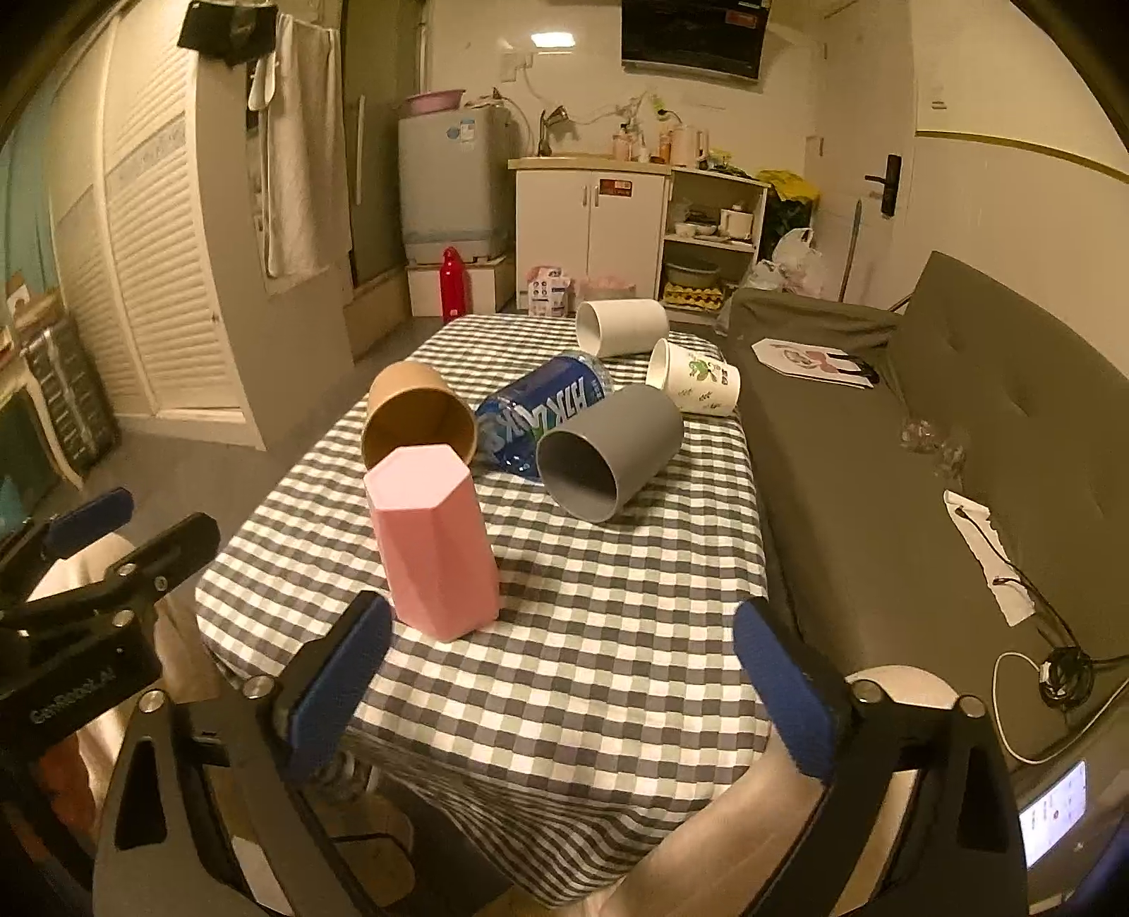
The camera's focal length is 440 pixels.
> Would the grey cup @ 629,441 make it through a 3cm-wide passage?
no
> What is the real-world size of the grey cup @ 629,441 at its longest (cm)? Roughly is fine. Just the number.
12
> How far is it from the grey cup @ 629,441 over to the plain white cup @ 609,326 (cm)? Roughly is fine. Just the number.
25
> Estimate the camera's range to the plain white cup @ 609,326. [cm] Roughly is fine. Just the number.
48
> Seen from the camera, which is farther off, the grey cup @ 629,441 or the blue bottle @ 570,383?
blue bottle
